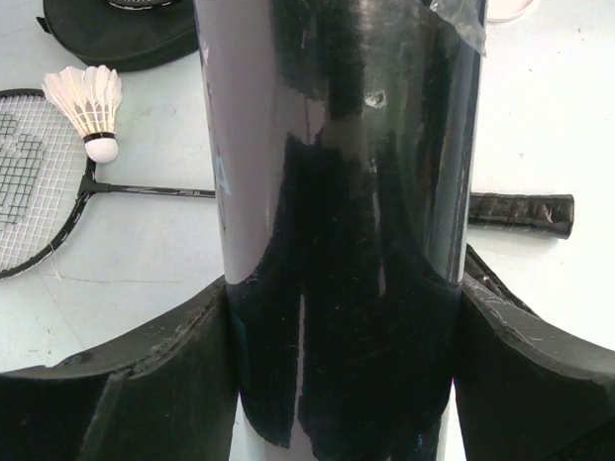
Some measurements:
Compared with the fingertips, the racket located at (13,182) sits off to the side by 336 mm to the left.
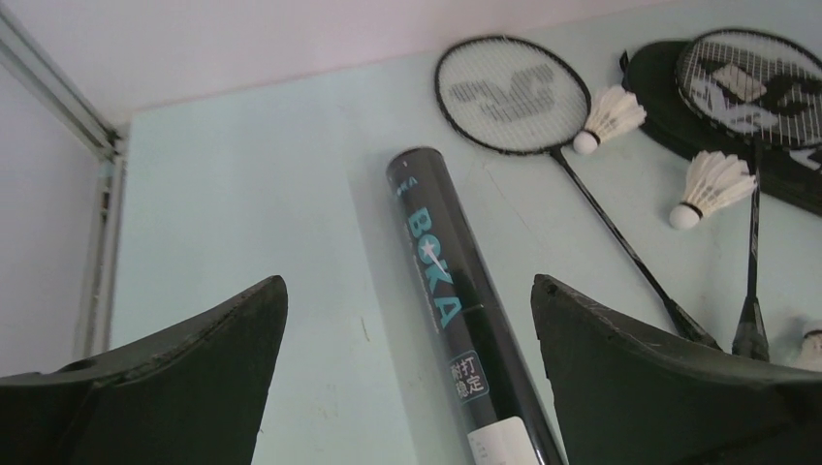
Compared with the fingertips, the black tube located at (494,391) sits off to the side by 63 mm to the right.
